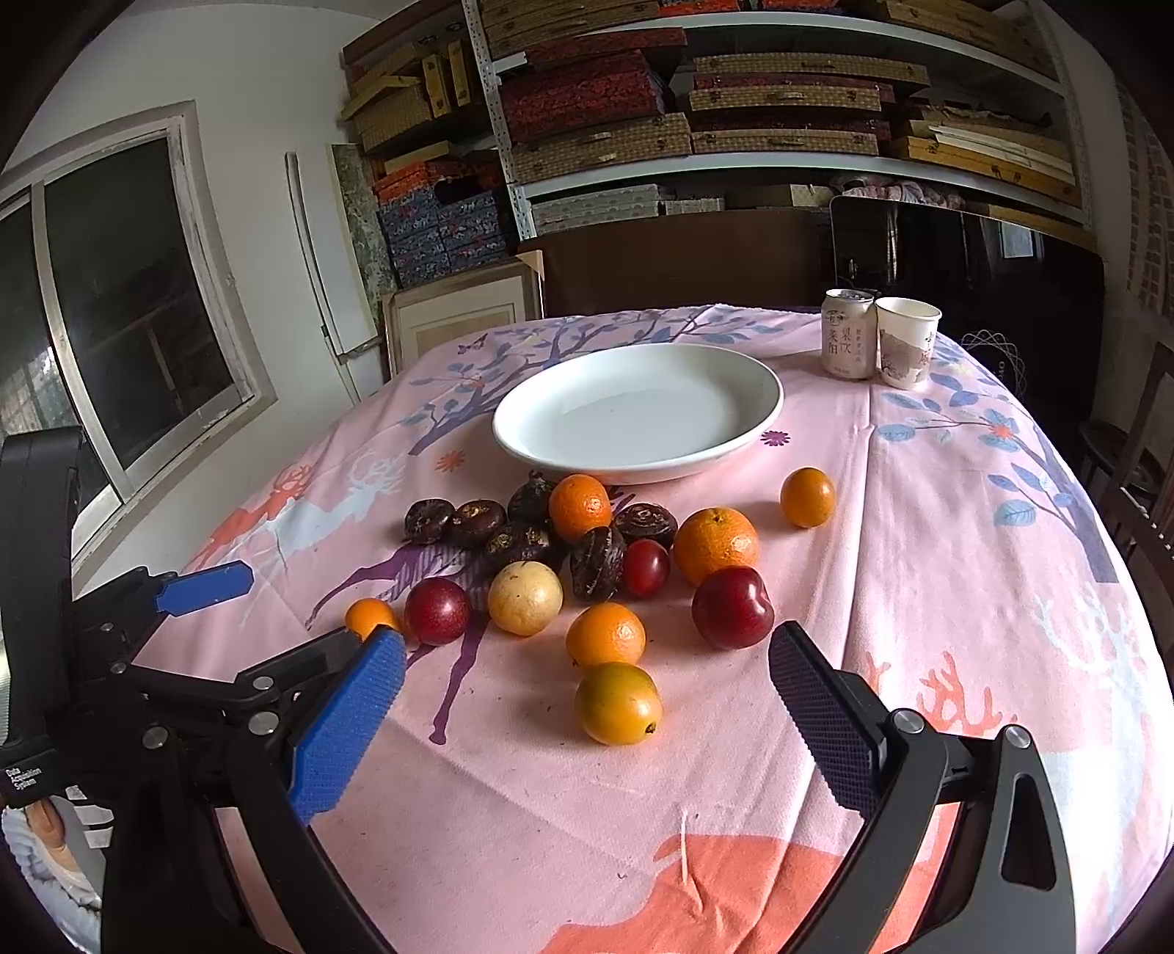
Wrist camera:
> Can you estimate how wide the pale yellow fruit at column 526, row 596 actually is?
1.6 inches
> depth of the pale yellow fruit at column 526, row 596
9.1 inches
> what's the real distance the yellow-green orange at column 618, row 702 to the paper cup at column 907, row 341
16.4 inches
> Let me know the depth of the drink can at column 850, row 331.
15.1 inches
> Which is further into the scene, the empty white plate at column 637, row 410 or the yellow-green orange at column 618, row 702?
The empty white plate
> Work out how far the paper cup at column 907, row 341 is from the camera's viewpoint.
13.4 inches
